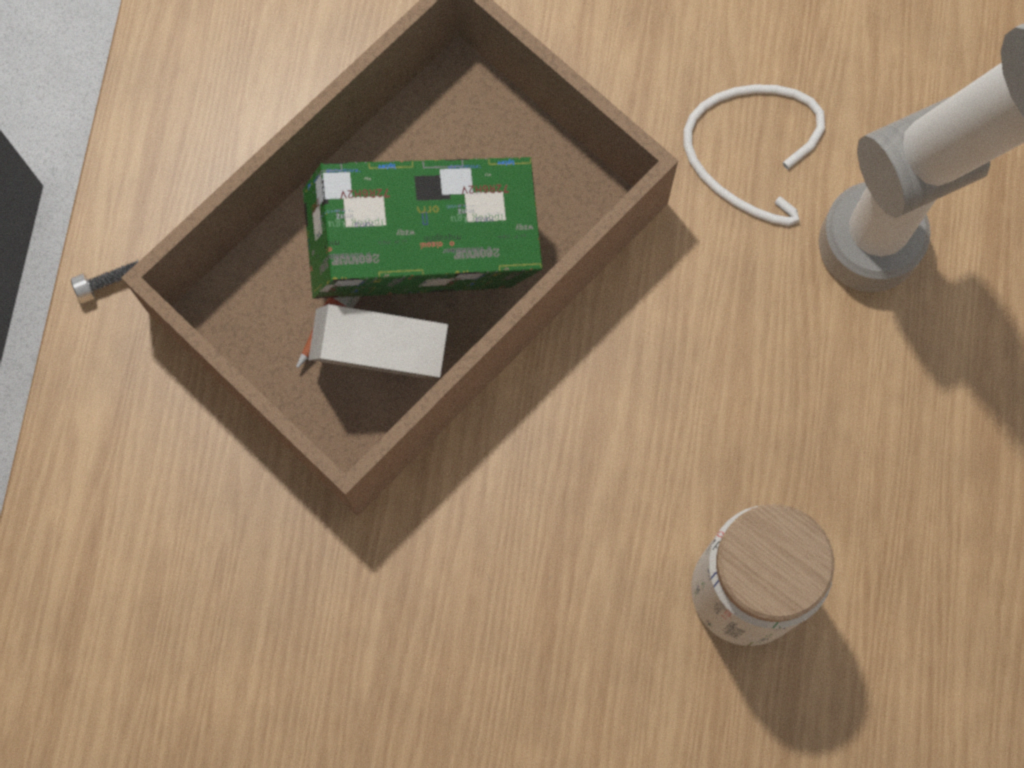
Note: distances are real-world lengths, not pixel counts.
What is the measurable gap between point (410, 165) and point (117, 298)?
9.28 inches

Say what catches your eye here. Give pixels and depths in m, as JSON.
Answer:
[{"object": "jar", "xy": [763, 574], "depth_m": 0.887}, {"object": "box", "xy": [421, 226], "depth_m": 0.971}]

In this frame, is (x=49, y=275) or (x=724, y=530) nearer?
(x=724, y=530)

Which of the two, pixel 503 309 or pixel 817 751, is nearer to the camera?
pixel 817 751

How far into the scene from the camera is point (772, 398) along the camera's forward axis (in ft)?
3.421

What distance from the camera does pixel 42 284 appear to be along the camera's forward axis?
75.32 inches

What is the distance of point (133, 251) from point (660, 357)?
365 mm

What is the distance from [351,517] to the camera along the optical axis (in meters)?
1.023

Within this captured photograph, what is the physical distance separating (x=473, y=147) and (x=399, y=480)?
239 mm

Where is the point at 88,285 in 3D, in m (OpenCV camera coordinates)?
(-0.283, -0.066, 1.051)

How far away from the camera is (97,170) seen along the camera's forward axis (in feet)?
3.567

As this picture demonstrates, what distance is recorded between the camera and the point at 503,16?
1.033 m

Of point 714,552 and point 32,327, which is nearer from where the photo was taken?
point 714,552

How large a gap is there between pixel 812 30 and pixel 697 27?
0.081 metres

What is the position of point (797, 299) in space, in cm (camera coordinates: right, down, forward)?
(19.2, -5.7, 106.0)

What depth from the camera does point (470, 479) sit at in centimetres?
102.9

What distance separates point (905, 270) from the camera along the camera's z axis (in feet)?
3.383

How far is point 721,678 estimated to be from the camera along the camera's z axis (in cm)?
99.5
